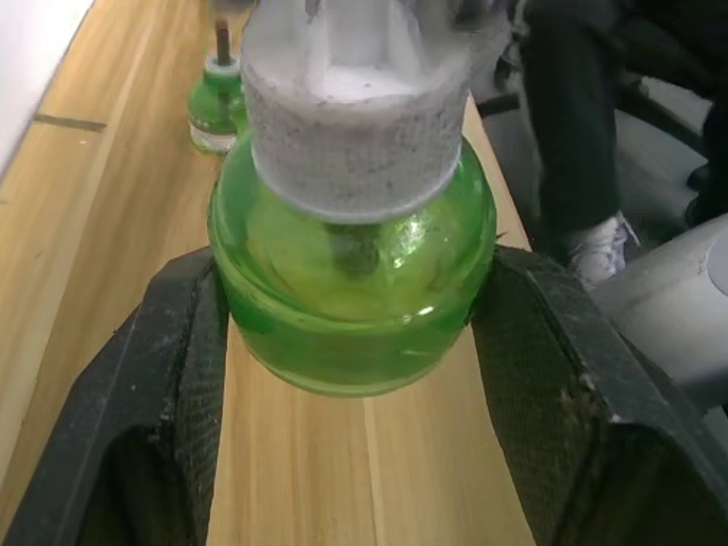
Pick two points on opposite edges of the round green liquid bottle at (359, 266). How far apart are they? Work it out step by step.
Actual size ≈ 3.9 cm
Edge pixels: (215, 260), (487, 273)
Apparent size = sqrt((487 - 215)^2 + (273 - 260)^2) = 272 px
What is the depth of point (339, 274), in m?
0.072
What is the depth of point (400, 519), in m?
0.202
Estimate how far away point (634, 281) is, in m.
0.360
